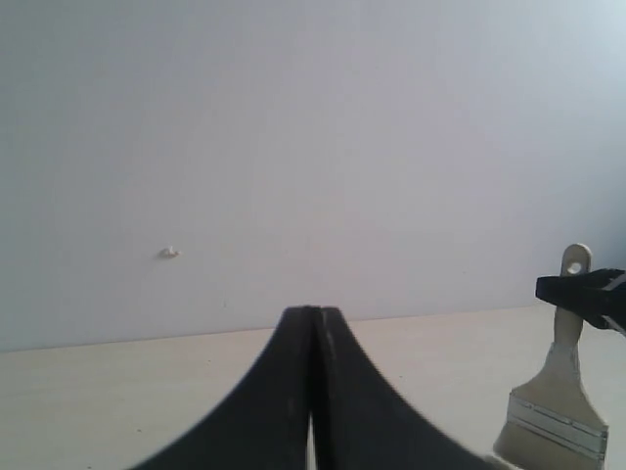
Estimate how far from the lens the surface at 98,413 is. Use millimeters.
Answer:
499
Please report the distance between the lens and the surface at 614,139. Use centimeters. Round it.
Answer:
84
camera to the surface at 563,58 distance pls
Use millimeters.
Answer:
754
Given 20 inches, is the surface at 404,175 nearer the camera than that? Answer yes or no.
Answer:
no
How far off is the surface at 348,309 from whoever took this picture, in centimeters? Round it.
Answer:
76
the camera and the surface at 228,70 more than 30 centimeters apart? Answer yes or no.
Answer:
yes
